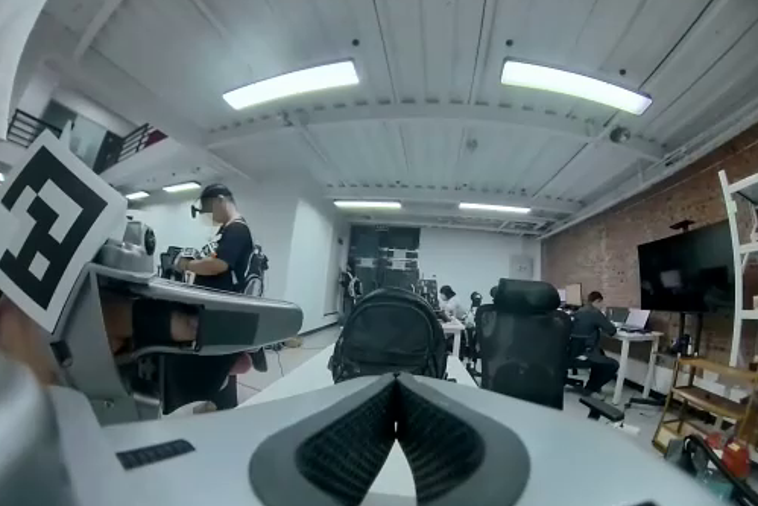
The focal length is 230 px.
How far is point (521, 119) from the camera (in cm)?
183.4
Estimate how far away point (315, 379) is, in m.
0.63
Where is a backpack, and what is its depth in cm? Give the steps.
Location: (388, 333)
Opposite edges: (339, 336), (442, 331)
Span in the image = √((442 − 339)² + (336 − 331)²) = 103 px
Real span ≈ 27.1 cm
Depth = focal length × real span ÷ span in the image = 230 × 27.1 ÷ 103 = 60.5 cm
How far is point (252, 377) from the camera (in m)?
2.01
